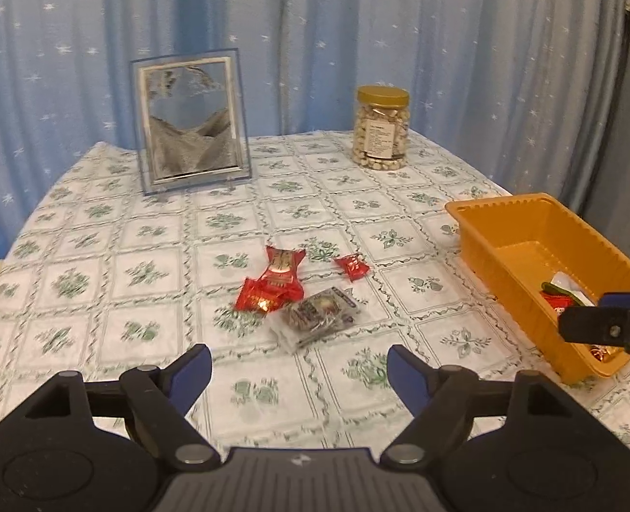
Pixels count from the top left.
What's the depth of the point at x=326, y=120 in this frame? Looks like 847 mm.
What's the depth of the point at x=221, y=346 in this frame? Looks like 307 mm.
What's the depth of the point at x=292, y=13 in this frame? Looks like 643 mm.
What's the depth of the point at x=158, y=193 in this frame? Looks like 523 mm.
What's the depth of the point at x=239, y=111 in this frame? Looks like 523 mm.
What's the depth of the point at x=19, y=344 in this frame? Looks like 275 mm.
